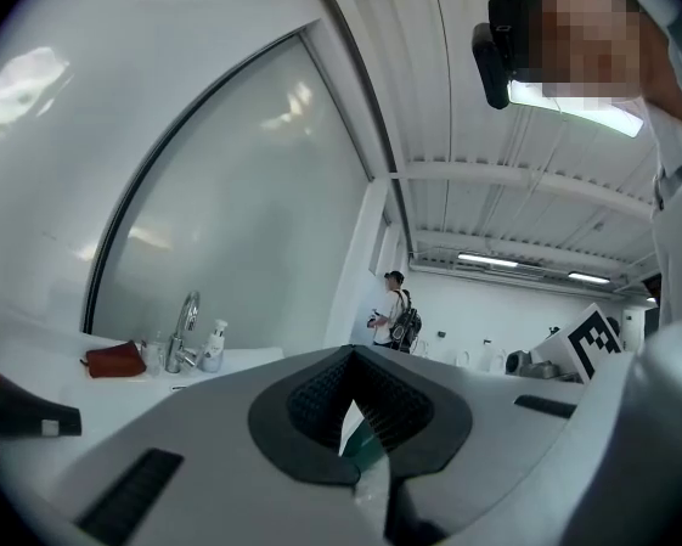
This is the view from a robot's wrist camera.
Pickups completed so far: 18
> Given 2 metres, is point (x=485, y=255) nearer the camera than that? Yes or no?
no
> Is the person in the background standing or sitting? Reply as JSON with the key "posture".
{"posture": "standing"}
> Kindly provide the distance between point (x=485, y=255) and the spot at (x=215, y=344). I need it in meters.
4.91 metres
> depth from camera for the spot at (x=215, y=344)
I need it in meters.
0.53 metres
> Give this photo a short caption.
Gripper's view beside a sink in a white room
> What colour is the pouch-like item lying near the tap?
It is reddish brown.
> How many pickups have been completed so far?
18 pickups
